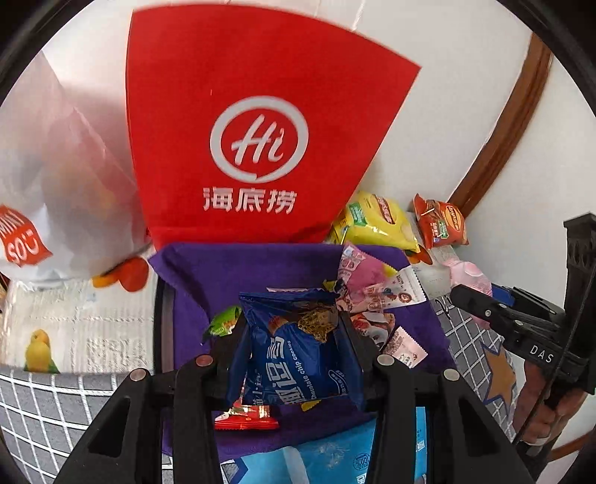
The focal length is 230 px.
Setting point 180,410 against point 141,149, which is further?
point 141,149

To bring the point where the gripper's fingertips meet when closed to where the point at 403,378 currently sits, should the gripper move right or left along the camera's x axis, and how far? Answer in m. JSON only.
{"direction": "right", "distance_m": 0.037}

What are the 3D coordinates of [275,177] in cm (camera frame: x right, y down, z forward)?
(-1.7, -7.7, 20.7)

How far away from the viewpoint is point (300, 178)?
0.701 ft

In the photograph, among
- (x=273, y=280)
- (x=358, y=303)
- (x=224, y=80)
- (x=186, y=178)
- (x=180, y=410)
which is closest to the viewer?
(x=180, y=410)

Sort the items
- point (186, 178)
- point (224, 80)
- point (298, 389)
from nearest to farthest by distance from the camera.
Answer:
point (298, 389) < point (224, 80) < point (186, 178)

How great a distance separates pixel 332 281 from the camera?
282 mm

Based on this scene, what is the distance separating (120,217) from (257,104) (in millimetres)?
186

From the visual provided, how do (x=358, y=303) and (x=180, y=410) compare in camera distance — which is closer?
(x=180, y=410)

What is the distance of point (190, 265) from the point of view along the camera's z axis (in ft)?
0.781

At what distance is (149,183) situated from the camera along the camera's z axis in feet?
0.565

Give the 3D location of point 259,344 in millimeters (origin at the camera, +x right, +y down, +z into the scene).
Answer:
(-16, 39, 98)

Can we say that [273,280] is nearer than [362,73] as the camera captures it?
No

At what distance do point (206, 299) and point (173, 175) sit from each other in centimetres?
13.4

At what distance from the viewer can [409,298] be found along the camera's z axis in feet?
0.632

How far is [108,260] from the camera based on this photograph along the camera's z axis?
8.05 inches

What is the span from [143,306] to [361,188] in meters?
0.411

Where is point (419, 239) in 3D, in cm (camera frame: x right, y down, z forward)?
(27.0, -4.2, 43.9)

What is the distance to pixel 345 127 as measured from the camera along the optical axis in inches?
6.81

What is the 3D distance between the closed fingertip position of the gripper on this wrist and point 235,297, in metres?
0.133

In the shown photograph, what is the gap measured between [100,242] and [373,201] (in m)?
0.396

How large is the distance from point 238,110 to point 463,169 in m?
0.587

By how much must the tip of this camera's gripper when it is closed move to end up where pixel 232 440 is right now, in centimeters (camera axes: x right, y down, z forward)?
(-4.9, 11.2, 0.6)

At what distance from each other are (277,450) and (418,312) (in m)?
0.247

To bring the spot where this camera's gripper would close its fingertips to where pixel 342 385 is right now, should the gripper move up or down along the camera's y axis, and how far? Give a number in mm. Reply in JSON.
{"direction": "down", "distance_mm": 25}

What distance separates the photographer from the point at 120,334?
0.181 meters

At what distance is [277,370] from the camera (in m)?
0.093
